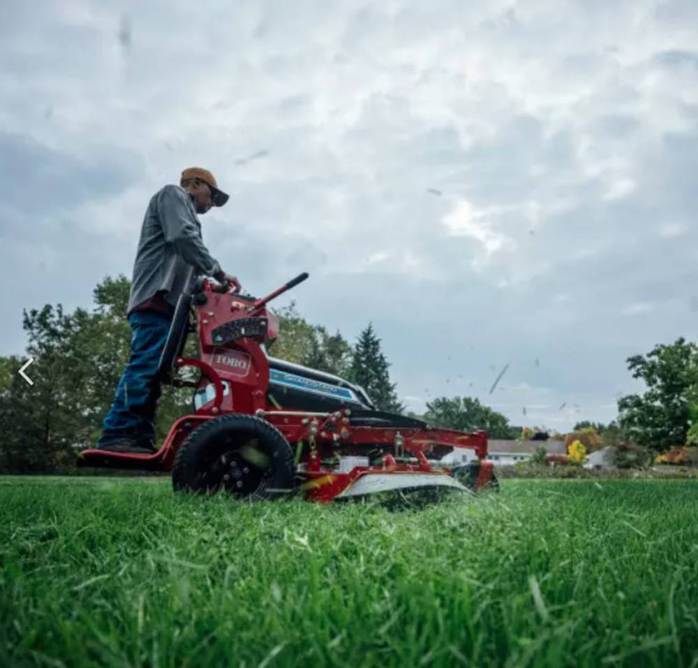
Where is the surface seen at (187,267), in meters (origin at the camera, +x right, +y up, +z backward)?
(-1.18, 0.48, -5.34)

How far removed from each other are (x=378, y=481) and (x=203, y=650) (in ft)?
10.6

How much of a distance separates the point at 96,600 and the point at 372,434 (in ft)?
12.3

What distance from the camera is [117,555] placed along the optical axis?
7.72 ft

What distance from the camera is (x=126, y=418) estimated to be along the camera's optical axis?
500 centimetres

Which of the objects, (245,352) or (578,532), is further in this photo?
(245,352)

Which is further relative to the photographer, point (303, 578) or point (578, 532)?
point (578, 532)

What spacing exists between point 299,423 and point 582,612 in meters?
3.83

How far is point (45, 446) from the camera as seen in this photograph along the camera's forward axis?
107 ft

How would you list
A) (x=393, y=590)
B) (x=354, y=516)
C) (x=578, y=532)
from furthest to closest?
(x=354, y=516)
(x=578, y=532)
(x=393, y=590)

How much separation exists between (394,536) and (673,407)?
165ft

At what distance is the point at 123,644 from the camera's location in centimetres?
138

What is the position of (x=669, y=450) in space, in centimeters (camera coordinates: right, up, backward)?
(2062, -749, -4716)

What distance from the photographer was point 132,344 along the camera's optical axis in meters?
5.19

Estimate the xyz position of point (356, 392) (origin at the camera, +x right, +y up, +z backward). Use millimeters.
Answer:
(59, -469, -5883)

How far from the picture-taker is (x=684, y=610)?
1539 millimetres

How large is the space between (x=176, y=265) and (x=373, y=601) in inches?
161

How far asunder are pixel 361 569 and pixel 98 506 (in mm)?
2365

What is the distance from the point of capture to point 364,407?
578 cm

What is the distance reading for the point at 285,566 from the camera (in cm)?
202

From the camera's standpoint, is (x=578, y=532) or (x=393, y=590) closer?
(x=393, y=590)

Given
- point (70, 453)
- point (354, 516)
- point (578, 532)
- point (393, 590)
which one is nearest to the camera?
point (393, 590)

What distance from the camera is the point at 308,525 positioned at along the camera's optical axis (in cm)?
308
